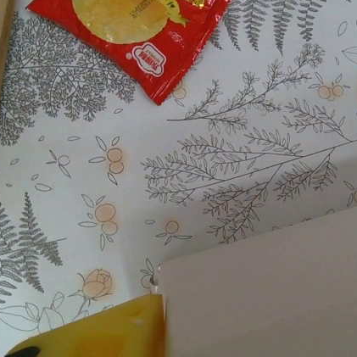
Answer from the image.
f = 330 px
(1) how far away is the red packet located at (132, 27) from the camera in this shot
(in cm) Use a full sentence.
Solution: In camera coordinates, the red packet located at (132, 27) has a depth of 20.4 centimetres.
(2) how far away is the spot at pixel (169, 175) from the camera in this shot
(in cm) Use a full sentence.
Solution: In camera coordinates, the spot at pixel (169, 175) has a depth of 21.5 centimetres.
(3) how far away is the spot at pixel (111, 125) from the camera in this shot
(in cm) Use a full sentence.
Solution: In camera coordinates, the spot at pixel (111, 125) has a depth of 21.5 centimetres.
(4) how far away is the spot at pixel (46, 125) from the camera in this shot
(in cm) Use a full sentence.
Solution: In camera coordinates, the spot at pixel (46, 125) has a depth of 21.2 centimetres.
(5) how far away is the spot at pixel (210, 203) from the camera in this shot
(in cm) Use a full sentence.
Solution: In camera coordinates, the spot at pixel (210, 203) has a depth of 21.5 centimetres.
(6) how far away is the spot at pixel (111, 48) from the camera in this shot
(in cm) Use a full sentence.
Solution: In camera coordinates, the spot at pixel (111, 48) has a depth of 20.4 centimetres.
